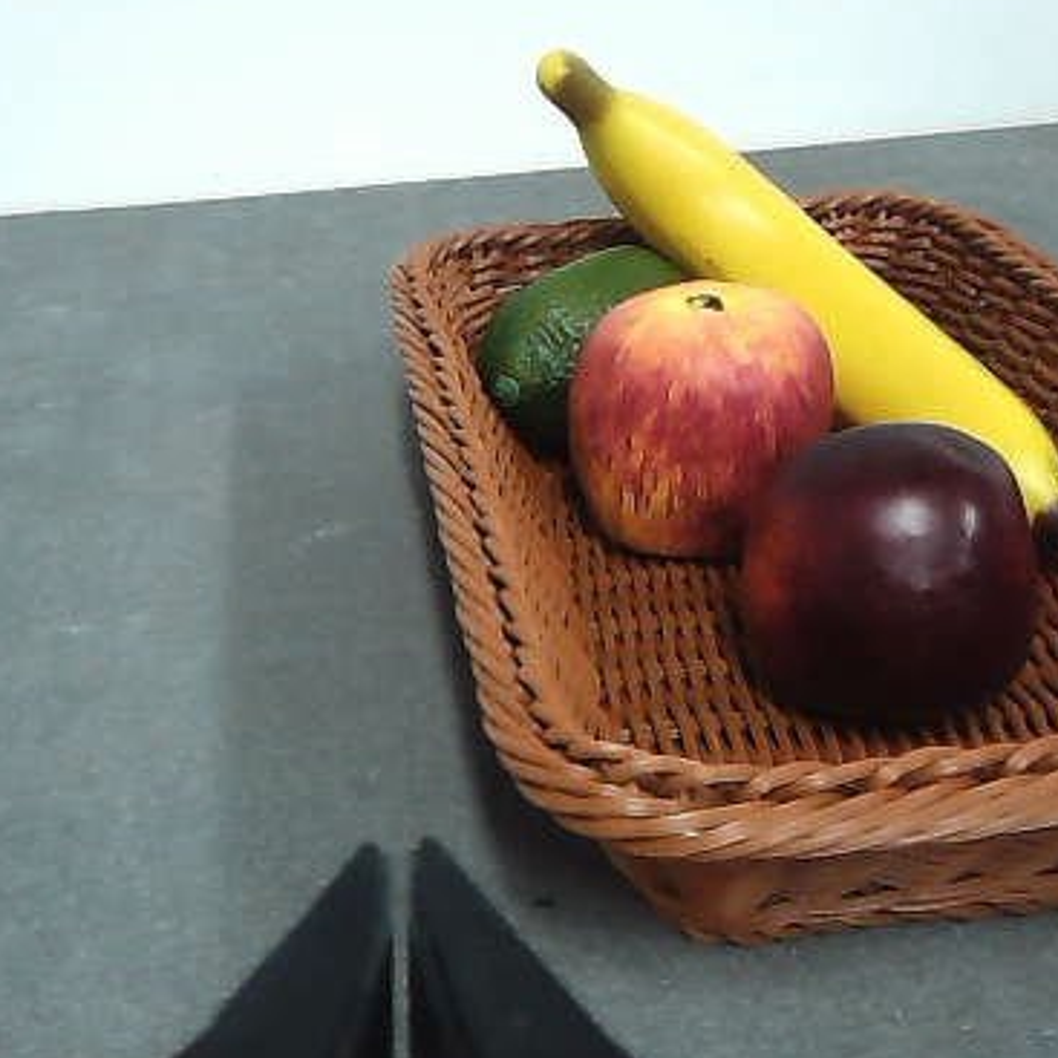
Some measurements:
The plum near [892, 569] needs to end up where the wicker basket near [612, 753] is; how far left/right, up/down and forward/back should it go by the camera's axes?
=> 6.3 centimetres left, 3.0 centimetres down, 4.5 centimetres back
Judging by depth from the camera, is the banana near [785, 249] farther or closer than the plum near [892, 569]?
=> farther
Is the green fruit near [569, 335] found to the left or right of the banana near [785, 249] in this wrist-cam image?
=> left
